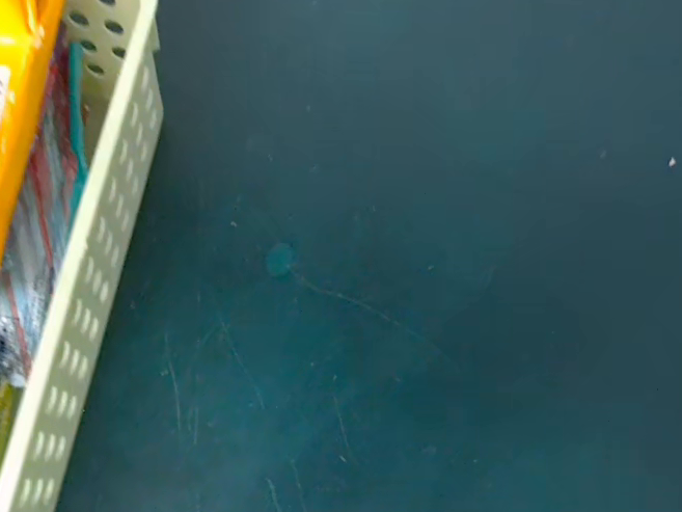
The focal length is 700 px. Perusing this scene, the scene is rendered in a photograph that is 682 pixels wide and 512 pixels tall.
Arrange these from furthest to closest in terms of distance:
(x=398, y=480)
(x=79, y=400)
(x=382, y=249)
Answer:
(x=382, y=249) > (x=398, y=480) > (x=79, y=400)

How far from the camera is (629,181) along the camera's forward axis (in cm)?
34.5

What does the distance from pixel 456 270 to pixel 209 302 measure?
0.110m

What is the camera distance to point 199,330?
0.974 ft

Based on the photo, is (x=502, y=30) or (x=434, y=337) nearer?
(x=434, y=337)

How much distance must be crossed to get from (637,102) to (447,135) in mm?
92

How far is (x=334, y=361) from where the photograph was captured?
301 millimetres

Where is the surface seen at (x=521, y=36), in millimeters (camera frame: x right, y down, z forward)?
(84, -98, 361)

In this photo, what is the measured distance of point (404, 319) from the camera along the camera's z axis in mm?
311

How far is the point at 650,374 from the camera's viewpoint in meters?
0.318

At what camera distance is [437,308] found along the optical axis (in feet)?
1.031

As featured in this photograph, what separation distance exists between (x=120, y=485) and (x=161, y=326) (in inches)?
2.53

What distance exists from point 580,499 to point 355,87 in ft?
0.637

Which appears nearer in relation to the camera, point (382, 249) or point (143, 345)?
point (143, 345)

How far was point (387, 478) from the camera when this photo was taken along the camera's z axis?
0.949ft

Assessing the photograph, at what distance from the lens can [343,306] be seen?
1.013 ft

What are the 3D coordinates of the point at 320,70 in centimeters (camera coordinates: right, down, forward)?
(-1.2, -8.3, 34.2)

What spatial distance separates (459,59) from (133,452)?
22.8cm

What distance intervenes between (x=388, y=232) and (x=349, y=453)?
0.093 m

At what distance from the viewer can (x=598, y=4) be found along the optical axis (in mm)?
372

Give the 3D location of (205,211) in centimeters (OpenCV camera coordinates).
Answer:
(-6.3, -1.9, 31.3)

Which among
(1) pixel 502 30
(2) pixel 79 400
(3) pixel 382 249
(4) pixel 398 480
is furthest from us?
(1) pixel 502 30

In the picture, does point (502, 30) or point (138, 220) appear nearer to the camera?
point (138, 220)
